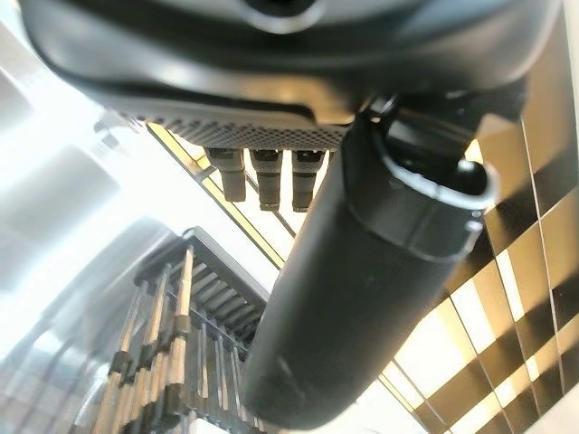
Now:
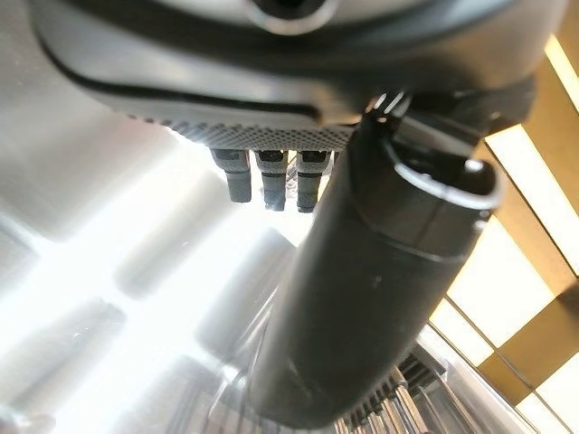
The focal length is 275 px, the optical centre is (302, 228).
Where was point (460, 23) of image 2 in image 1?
on the gripper
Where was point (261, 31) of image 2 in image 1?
on the gripper
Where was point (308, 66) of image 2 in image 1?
on the gripper
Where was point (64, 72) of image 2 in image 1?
on the gripper
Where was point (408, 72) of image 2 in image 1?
on the gripper
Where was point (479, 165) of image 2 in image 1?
on the gripper
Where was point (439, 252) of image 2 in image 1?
on the gripper
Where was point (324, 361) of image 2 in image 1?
on the gripper
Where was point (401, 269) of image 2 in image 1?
on the gripper
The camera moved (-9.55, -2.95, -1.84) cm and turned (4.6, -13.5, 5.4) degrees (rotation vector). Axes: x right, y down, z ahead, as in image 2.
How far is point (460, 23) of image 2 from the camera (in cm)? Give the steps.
In image 1: it moves with the camera, so can't triangulate
Depth by eye ≈ 3.9 cm
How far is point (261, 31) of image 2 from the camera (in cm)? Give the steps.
In image 1: it moves with the camera, so can't triangulate
Depth by eye ≈ 4.0 cm
